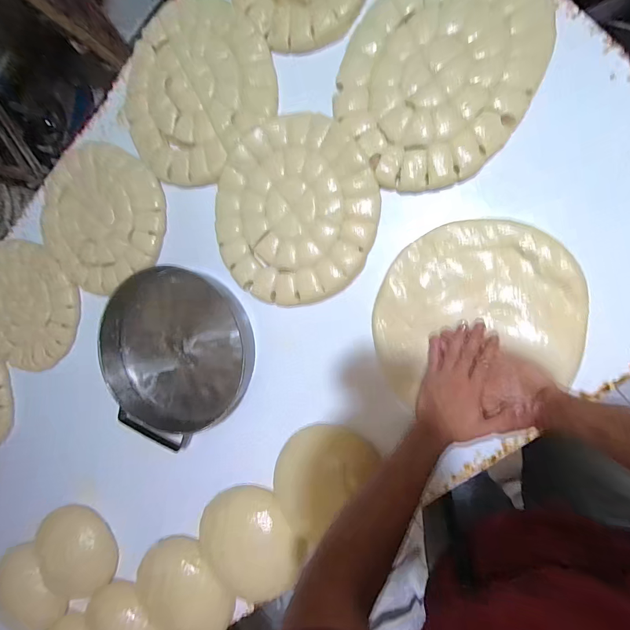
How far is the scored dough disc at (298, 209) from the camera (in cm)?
55.9
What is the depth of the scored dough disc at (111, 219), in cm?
66.5
